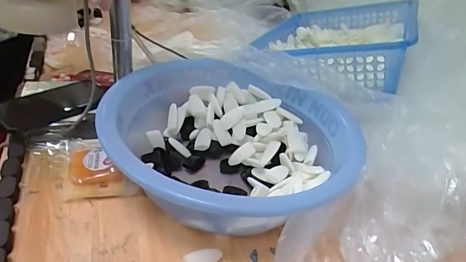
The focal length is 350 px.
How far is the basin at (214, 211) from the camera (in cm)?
49.0
